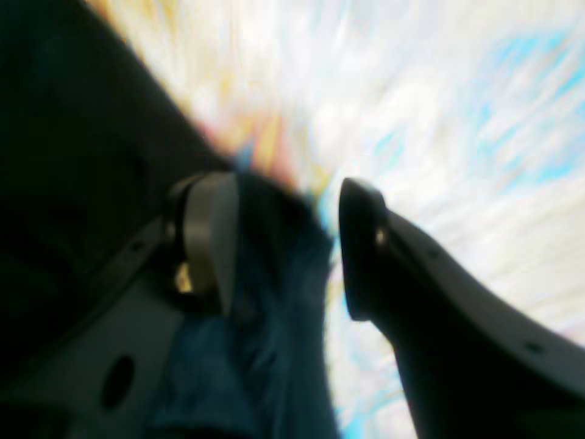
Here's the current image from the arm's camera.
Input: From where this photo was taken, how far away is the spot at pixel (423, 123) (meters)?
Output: The spot at pixel (423, 123) sits about 0.166 m away.
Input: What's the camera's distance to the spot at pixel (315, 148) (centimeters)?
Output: Looks like 15.7 cm.
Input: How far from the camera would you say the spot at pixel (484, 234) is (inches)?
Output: 7.2 in from the camera.
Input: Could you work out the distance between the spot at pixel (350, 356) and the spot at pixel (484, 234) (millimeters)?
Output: 97 mm or so.
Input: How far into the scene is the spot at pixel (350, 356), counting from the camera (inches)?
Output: Its depth is about 7.1 in.
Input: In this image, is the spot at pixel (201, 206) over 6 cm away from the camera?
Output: Yes
